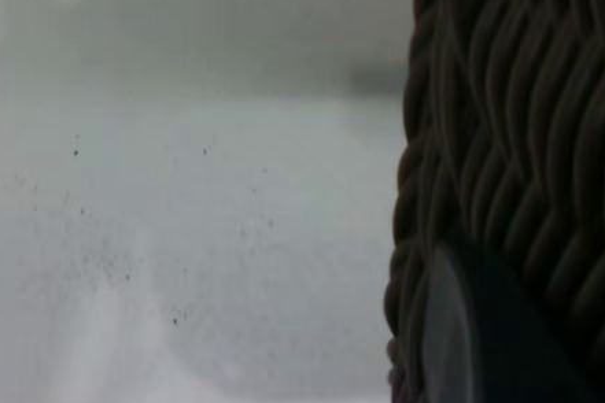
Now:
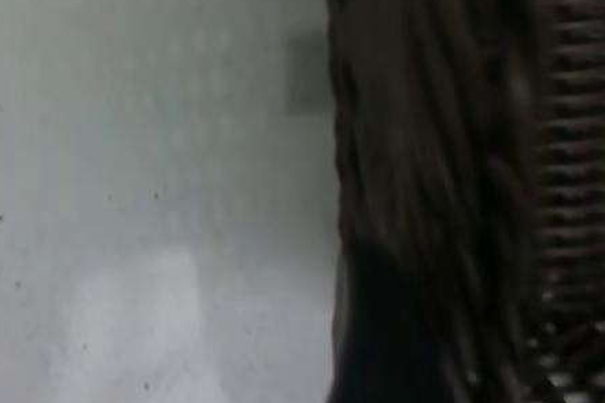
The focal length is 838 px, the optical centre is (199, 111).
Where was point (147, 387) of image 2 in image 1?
[169, 331]
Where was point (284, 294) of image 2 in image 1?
[294, 264]
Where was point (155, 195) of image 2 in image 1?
[197, 161]
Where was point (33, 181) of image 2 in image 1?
[100, 135]
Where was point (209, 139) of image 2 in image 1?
[248, 118]
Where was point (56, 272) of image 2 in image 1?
[107, 216]
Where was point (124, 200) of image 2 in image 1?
[171, 162]
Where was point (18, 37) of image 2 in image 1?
[106, 12]
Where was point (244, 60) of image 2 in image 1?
[285, 56]
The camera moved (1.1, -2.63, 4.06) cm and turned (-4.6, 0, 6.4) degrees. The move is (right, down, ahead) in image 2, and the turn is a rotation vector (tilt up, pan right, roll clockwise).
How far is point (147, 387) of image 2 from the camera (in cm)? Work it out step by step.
In image 1: (169, 331)
Lens distortion: small
Without the rotation = (169, 331) rotated by (4.6, 0, -6.4) degrees = (190, 262)
Disparity in y = 262 - 387 = -125 px
Pixels from centre = 262 - 111 = 151 px
Depth = (focal length · move down - pixels from centre · move ahead) / disparity = (838 · (-2.63) - 151 · 4.06) / (-125) = (-2203.94 - 613.06) / (-125) = -2817 / (-125) = 22.5 cm
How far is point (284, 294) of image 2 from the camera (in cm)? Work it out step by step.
In image 1: (294, 264)
Lens distortion: small
Without the rotation = (294, 264) rotated by (4.6, 0, -6.4) degrees = (306, 184)
Disparity in y = 184 - 294 = -110 px
Pixels from centre = 184 - 111 = 73 px
Depth = (focal length · move down - pixels from centre · move ahead) / disparity = (838 · (-2.63) - 73 · 4.06) / (-110) = (-2203.94 - 296.38) / (-110) = -2500.32 / (-110) = 22.7 cm
